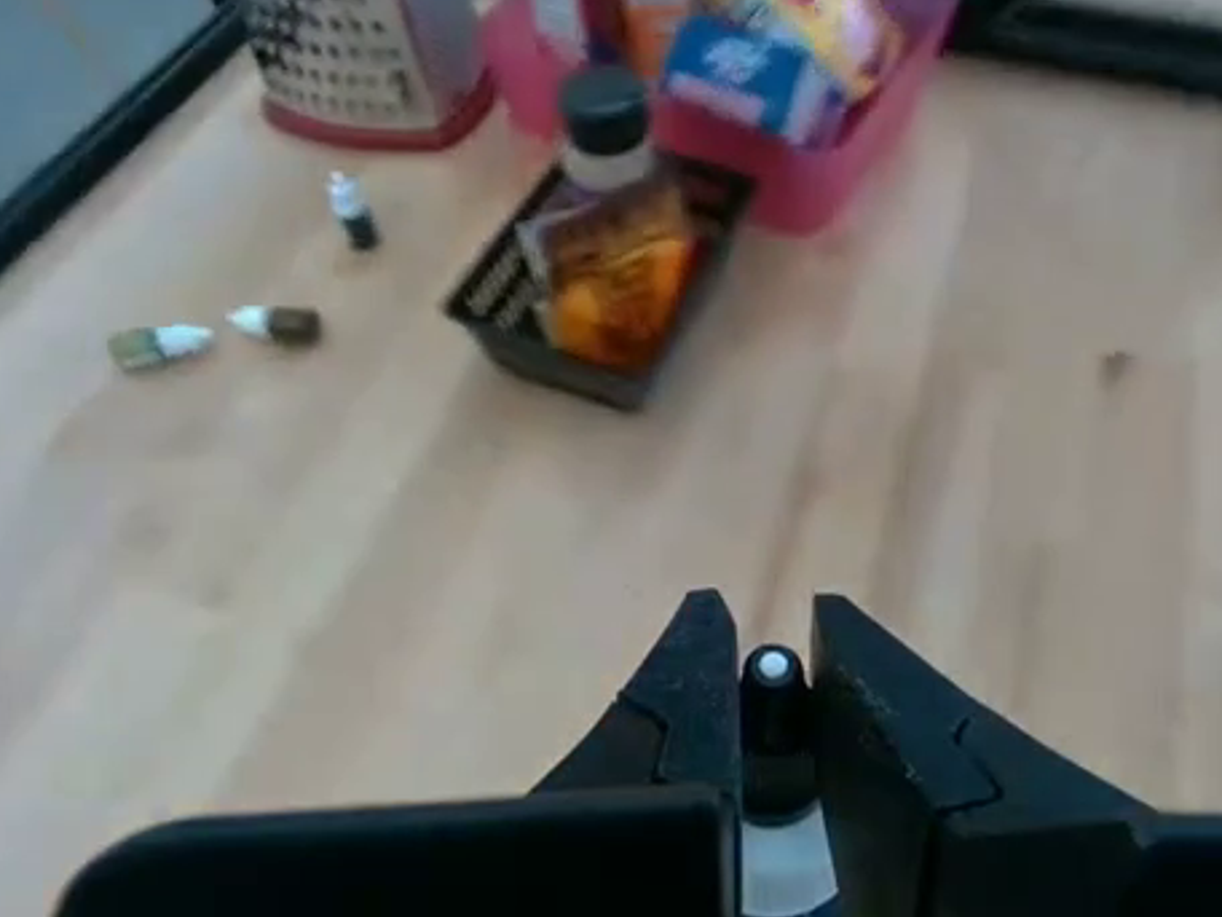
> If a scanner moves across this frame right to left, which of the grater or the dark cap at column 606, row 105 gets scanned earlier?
The dark cap
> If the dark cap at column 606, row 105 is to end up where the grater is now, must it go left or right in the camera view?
Left
